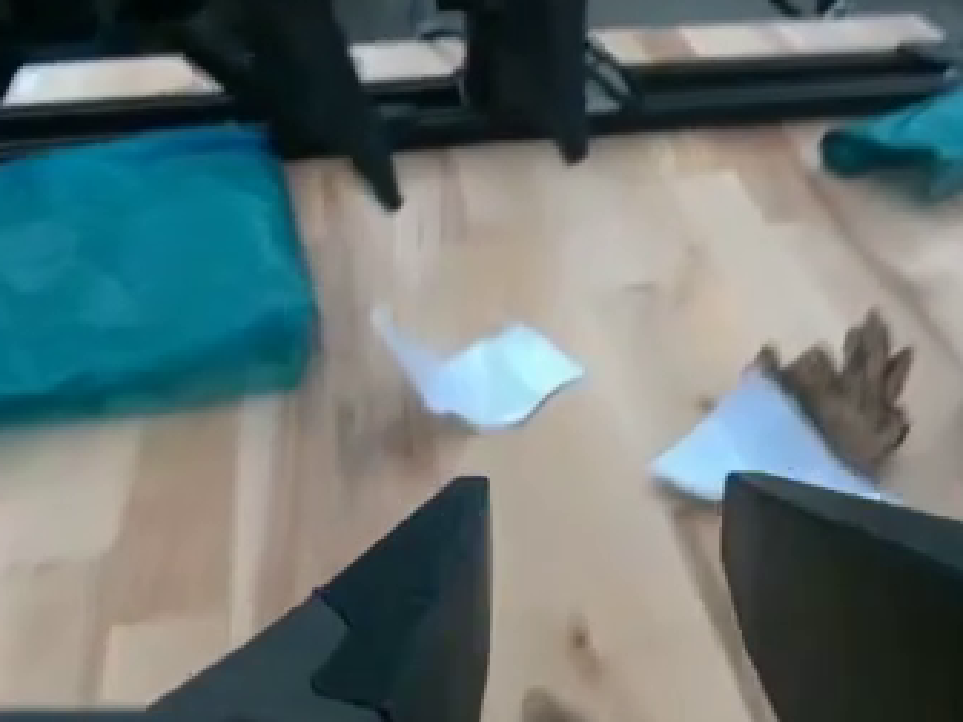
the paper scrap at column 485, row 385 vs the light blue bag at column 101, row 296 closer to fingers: paper scrap
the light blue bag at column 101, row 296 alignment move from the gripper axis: 8.7 inches to the left, then 3.2 inches down
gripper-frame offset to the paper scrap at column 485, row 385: 1.0 inches to the left, then 4.6 inches down, then 12.5 inches forward
